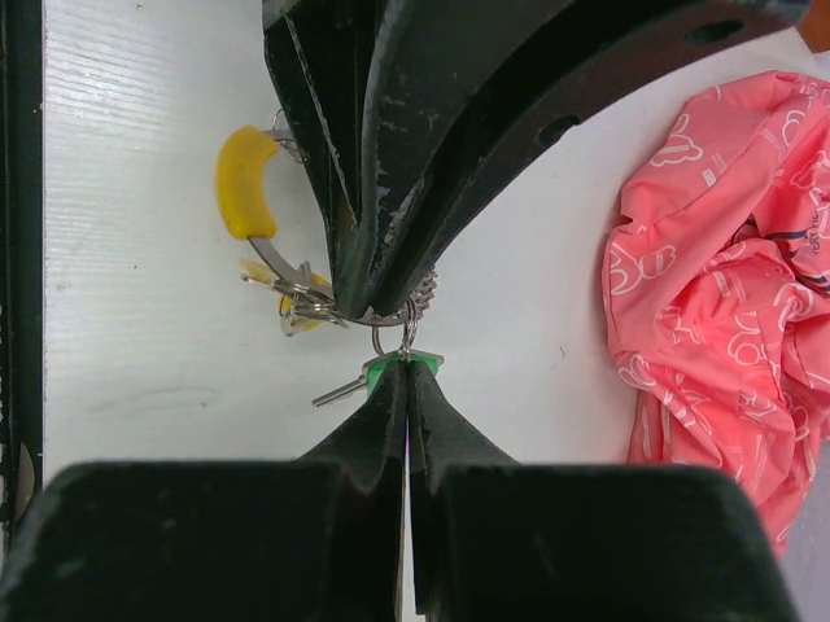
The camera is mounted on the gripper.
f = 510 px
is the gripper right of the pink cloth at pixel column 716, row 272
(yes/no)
No.

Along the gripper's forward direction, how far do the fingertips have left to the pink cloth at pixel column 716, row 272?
Still 0.177 m.

